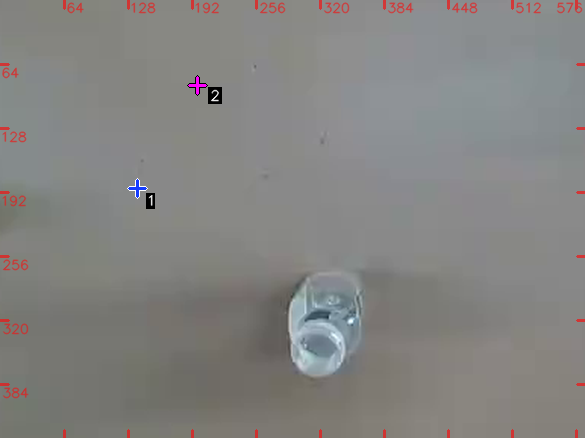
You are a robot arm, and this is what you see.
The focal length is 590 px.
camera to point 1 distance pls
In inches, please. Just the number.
25.6
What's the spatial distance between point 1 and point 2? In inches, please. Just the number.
5.0
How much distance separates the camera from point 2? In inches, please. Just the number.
24.8
